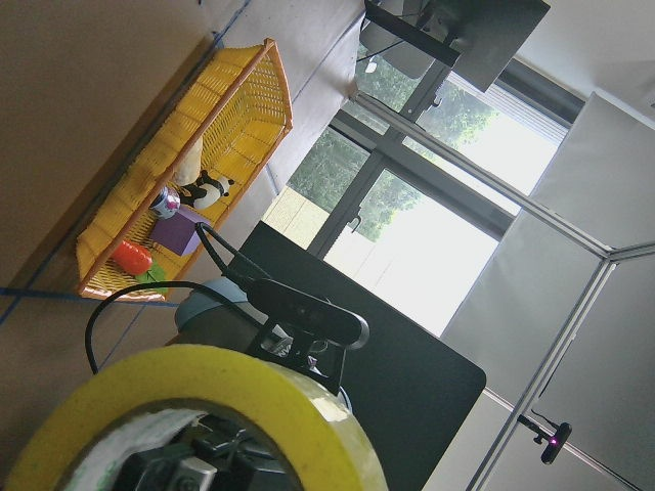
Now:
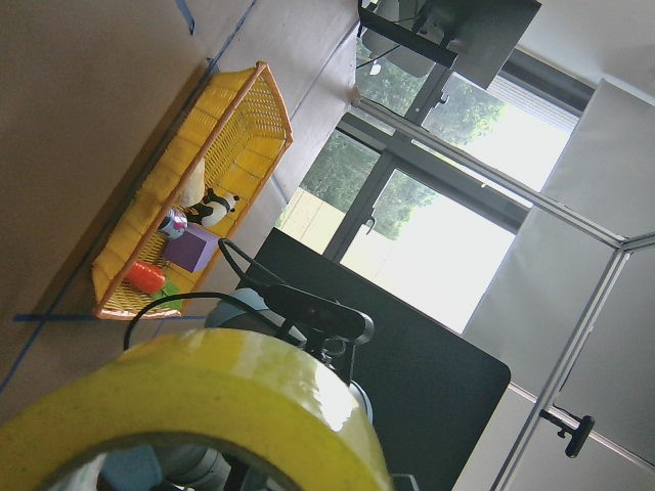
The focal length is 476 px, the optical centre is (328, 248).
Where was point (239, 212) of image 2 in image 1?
[233, 196]
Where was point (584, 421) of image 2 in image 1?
[562, 429]
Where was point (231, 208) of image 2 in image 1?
[225, 192]
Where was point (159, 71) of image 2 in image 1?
[162, 38]
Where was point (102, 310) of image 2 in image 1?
[85, 288]
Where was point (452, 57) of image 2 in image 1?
[455, 56]
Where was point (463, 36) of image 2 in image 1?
[466, 35]
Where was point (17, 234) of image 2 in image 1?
[0, 200]
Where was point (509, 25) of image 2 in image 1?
[514, 27]
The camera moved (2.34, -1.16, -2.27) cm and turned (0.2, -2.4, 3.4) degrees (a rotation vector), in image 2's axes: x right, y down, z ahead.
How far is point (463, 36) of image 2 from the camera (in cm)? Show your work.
In image 1: (466, 35)
Lens distortion: small
Without the rotation = (466, 35) rotated by (-0.2, 2.4, -3.4) degrees = (475, 26)
Parallax in x = 475 - 463 = 12 px
Pixels from centre = 475 - 328 = 147 px
Depth = (focal length * move right - pixels from centre * move ahead) / parallax = (476 * 2.34 - 147 * (-2.27)) / 12 = (1113.84 - (-333.69)) / 12 = 1447.53 / 12 = 120.6 cm
